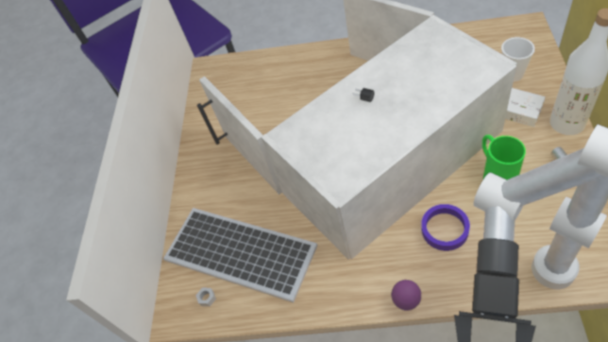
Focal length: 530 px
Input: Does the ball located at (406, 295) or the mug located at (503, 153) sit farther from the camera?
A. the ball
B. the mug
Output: B.
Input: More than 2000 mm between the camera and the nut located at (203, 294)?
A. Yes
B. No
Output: B.
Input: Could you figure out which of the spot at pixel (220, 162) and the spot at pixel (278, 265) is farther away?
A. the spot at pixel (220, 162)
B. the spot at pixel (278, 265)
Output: A.
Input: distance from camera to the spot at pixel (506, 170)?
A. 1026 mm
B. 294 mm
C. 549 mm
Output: A.
